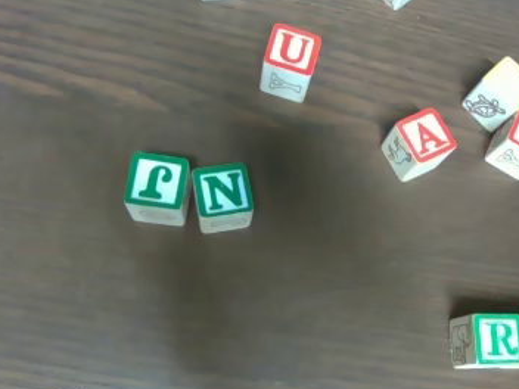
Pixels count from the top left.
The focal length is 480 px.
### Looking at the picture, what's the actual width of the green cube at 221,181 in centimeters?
3.0 cm

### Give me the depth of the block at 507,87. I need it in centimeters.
30.4 cm

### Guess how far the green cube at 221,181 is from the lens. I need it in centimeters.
25.9 cm

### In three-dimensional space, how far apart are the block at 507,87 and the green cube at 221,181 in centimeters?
19.2 cm

